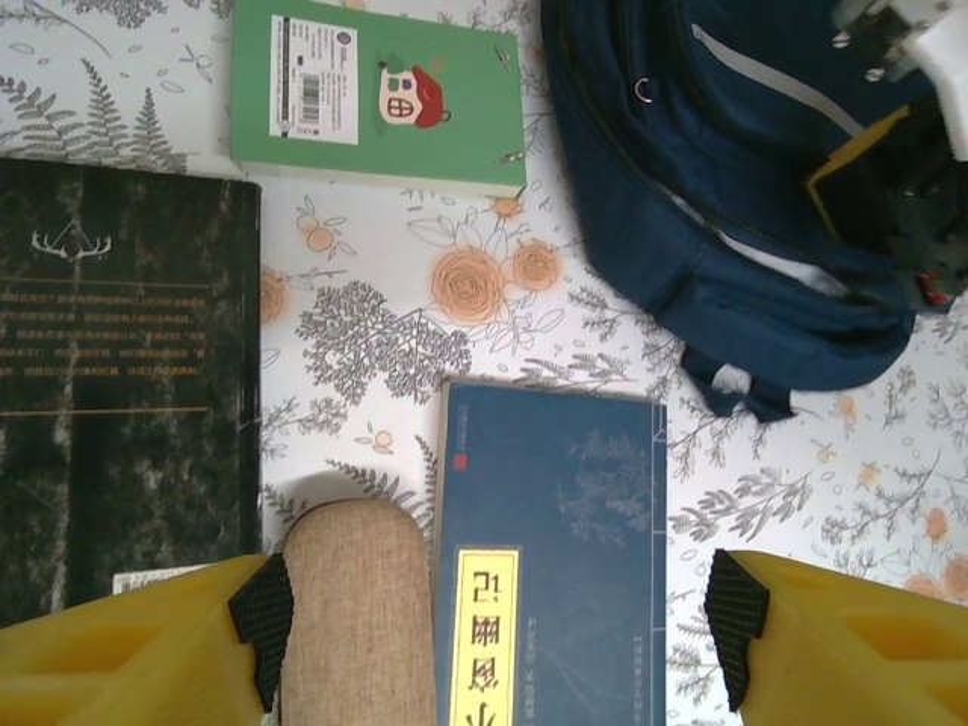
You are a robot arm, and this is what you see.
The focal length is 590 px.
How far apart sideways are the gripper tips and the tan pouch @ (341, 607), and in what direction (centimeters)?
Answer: 6.2cm to the left.
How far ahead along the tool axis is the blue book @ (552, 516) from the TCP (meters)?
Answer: 0.162m.
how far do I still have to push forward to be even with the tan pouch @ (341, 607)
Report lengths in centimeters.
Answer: 10.2cm.
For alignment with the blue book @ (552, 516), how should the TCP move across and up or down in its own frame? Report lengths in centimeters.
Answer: 2.9cm to the right and 12.5cm down.
